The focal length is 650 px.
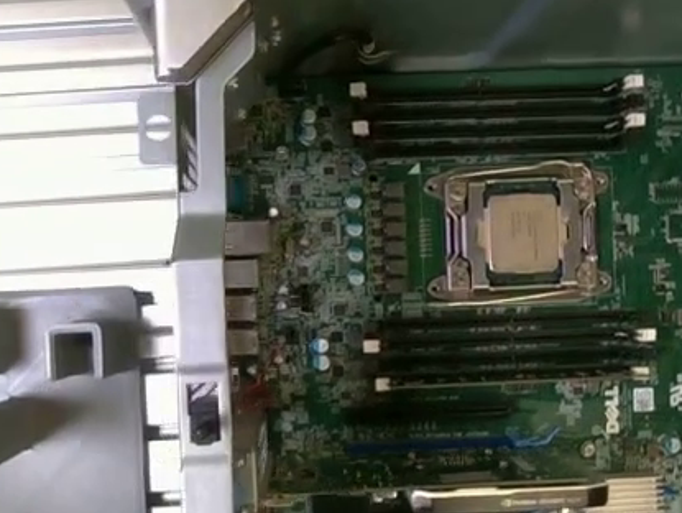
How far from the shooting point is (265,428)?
1.092ft

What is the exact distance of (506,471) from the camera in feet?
0.995

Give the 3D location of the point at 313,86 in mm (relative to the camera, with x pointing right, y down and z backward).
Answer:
(-16, -93, -367)

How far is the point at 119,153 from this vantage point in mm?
376

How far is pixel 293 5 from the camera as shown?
0.276 m

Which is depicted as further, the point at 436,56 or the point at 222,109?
the point at 436,56

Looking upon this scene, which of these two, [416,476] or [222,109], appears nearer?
[222,109]

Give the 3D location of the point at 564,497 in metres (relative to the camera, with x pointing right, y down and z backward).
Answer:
(0.100, 0.108, -0.290)

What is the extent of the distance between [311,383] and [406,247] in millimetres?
92

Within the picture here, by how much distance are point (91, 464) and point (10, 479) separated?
0.047m

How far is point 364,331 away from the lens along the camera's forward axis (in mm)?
354

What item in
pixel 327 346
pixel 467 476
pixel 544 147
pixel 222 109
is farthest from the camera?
pixel 544 147

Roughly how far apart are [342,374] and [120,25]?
0.789ft

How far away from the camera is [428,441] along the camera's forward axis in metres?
0.355

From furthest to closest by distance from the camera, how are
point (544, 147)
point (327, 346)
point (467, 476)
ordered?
point (544, 147)
point (327, 346)
point (467, 476)

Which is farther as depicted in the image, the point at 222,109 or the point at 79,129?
the point at 79,129

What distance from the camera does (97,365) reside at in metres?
0.322

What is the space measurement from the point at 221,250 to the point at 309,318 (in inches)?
6.05

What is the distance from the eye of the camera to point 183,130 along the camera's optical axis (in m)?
0.224

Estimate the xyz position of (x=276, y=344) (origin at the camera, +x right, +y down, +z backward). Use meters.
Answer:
(-0.035, 0.049, -0.353)

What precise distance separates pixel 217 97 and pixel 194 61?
0.014m

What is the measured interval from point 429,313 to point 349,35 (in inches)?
5.90

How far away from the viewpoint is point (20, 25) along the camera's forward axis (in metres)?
0.379
